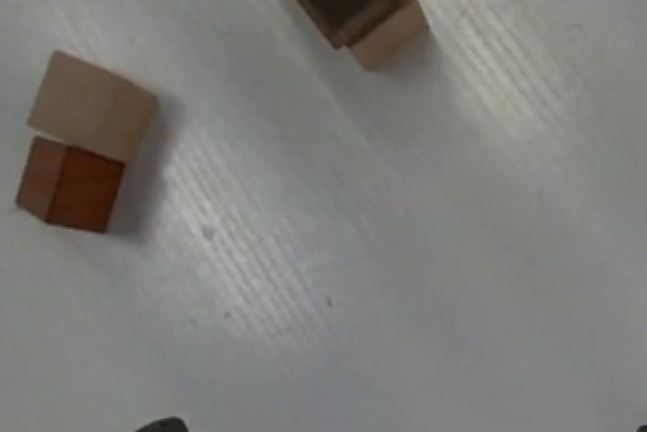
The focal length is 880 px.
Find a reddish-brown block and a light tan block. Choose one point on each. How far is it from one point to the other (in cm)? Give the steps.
Reddish-brown block: pixel (67, 183), depth ≈ 31.5 cm
Light tan block: pixel (87, 108), depth ≈ 31.9 cm
Difference across the image ≈ 2.9 cm
Depth difference = 31.9 - 31.5 = 0.4 cm
Distance = √(difference across the image² + depth difference²) = √(2.9² + 0.4²) = 2.9 cm
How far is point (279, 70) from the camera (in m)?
0.339
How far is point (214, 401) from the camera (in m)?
0.346
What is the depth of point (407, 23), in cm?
31.7
